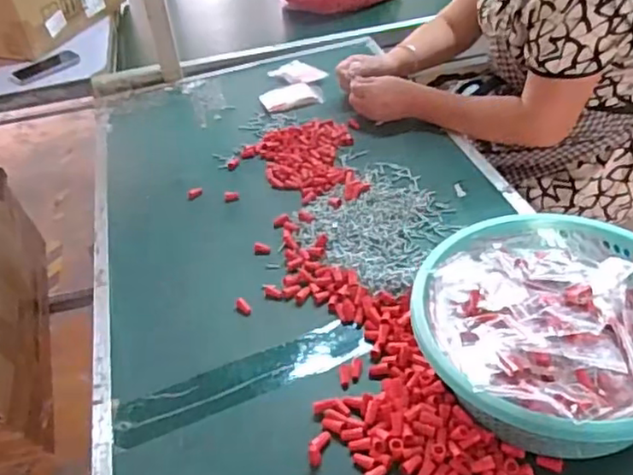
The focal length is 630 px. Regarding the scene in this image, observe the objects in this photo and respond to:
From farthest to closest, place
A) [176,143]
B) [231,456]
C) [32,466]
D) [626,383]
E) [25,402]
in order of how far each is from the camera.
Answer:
[32,466], [25,402], [176,143], [231,456], [626,383]

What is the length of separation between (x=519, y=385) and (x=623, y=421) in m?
0.082

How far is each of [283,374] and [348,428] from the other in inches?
4.18

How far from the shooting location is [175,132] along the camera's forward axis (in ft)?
3.733

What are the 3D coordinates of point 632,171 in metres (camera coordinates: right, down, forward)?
(0.540, -0.114, 1.080)

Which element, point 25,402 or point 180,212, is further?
point 25,402

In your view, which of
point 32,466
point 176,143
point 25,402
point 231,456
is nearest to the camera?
point 231,456

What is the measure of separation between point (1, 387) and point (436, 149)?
97.3 cm

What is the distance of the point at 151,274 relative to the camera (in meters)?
0.850

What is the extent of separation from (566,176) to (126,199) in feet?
2.455

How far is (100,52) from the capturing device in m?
1.497

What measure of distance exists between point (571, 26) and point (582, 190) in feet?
1.004

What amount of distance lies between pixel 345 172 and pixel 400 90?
19.6cm

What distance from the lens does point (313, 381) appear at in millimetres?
691

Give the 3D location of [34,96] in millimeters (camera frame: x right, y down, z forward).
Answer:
(-614, -306, 1344)

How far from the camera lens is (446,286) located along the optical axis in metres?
0.648

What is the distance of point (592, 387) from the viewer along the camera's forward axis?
550mm

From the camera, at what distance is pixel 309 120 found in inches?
43.42

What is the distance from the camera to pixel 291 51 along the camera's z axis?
1.322 metres

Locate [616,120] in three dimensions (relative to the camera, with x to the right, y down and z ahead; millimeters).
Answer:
(500, -195, 1052)

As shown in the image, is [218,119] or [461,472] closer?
[461,472]

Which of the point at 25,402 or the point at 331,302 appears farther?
the point at 25,402

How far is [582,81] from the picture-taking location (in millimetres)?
934
